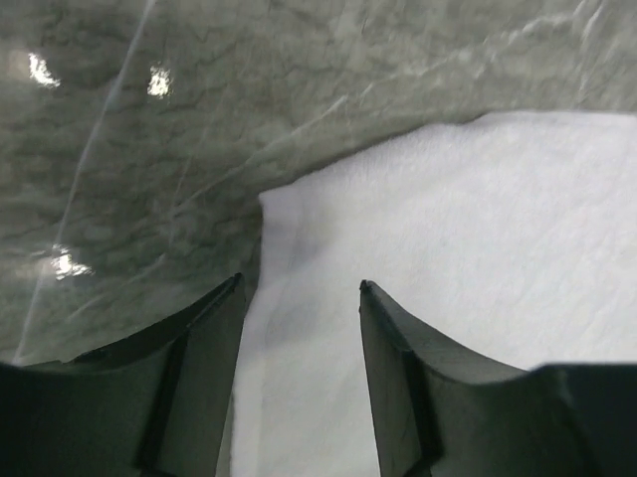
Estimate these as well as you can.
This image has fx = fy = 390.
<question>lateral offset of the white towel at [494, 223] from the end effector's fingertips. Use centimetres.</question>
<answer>12.0 cm to the right</answer>
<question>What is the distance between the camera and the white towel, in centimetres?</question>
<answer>25.3 cm</answer>
